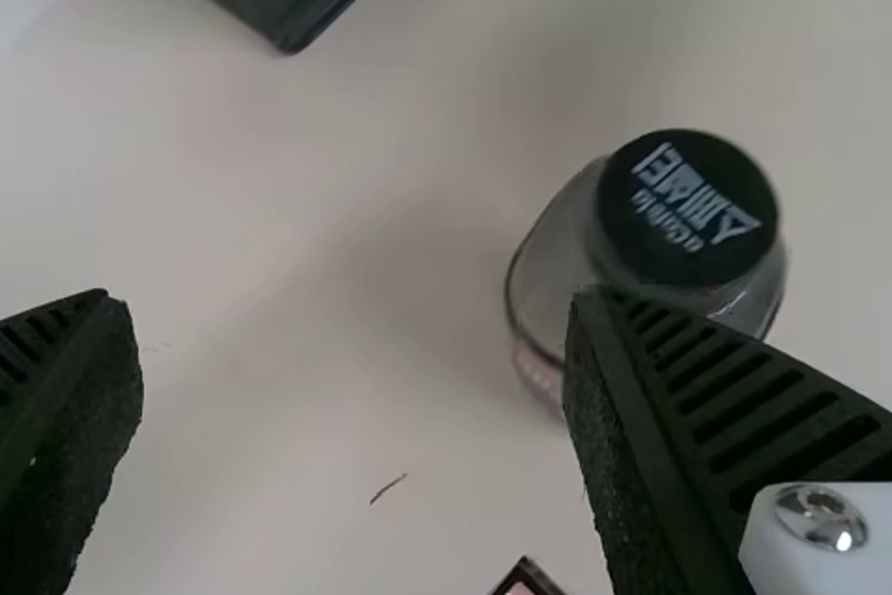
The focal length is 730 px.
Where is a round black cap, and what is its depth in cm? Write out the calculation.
Location: (689, 208)
Endpoints: (599, 208), (776, 208)
Apparent span = 776 - 599 = 177 px
Real span ≈ 3.6 cm
Distance = focal length * real span / apparent span = 730 * 3.6 / 177 = 14.8 cm
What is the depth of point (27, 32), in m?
0.396
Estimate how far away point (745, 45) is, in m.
0.342
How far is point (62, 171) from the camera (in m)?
0.363
